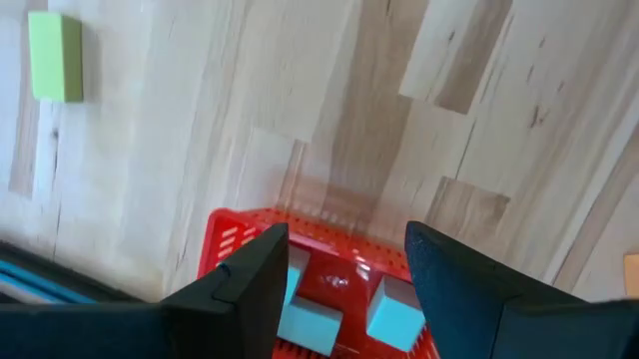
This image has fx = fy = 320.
shift to point the gripper at the light green block at (54, 29) = left: 20.2 cm / up: 8.0 cm
sideways move to the teal block at (395, 319) = right: 3.6 cm
end effector to the light green block at (54, 29) axial = 15.5 cm
the teal block at (395, 319) along-axis distance ahead of gripper = 6.2 cm
